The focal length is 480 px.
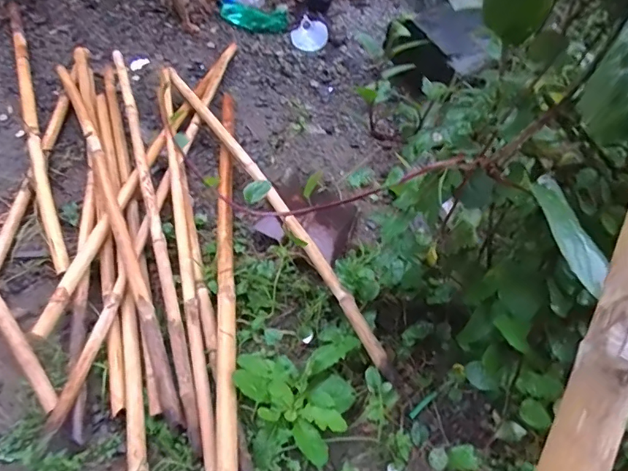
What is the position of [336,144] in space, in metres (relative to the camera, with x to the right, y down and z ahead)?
(0.070, -0.279, 1.478)

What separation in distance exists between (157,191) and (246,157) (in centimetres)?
25.3

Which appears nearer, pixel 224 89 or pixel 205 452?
pixel 205 452

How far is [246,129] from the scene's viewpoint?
1477 mm

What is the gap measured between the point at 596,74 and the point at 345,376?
79.1 centimetres

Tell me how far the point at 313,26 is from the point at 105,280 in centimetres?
118.9

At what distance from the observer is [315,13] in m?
1.804

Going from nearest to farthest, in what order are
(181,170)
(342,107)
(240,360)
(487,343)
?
1. (487,343)
2. (240,360)
3. (181,170)
4. (342,107)

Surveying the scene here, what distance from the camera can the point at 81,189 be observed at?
4.368ft

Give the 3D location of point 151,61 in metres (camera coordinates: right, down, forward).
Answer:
(-0.576, -0.617, 1.703)

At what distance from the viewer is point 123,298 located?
1.070m

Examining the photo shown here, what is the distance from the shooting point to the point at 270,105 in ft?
5.134

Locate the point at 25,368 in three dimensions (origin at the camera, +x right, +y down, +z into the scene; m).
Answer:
(-0.600, 0.276, 1.002)

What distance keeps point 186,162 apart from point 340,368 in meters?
0.730

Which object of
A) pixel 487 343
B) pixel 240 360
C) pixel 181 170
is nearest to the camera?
pixel 487 343

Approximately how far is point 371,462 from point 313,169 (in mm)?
805

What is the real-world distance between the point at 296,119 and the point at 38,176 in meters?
0.745

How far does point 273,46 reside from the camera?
1727 mm

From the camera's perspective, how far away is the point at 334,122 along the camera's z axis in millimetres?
1540

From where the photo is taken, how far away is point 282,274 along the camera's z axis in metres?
1.149

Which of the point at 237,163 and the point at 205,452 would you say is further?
the point at 237,163

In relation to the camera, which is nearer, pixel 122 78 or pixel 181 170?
pixel 181 170

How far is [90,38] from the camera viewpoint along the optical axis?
1741 mm
